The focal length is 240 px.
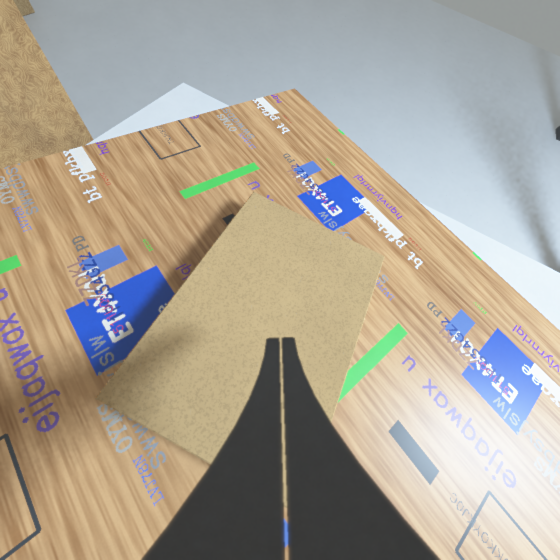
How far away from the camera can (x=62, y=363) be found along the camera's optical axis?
0.480ft

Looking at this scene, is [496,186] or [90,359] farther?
[496,186]

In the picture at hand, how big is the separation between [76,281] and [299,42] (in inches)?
98.85

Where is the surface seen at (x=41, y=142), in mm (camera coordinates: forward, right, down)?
(423, -422, -243)

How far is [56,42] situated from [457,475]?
7.877 ft

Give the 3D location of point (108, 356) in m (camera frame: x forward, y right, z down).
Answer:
(0.152, -0.109, 0.049)

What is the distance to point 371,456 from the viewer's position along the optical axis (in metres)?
0.15

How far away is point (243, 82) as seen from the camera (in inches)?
59.58

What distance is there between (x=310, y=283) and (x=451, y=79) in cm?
285.7

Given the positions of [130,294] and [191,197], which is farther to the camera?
[191,197]

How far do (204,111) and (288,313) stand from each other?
9.97 inches

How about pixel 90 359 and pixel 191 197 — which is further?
pixel 191 197

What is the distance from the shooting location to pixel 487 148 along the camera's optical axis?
164.2 centimetres

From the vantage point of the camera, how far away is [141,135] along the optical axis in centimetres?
23.5

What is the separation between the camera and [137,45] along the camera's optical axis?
150.0 cm

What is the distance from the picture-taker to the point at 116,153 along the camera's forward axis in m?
0.22

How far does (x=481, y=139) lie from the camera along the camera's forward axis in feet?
5.51
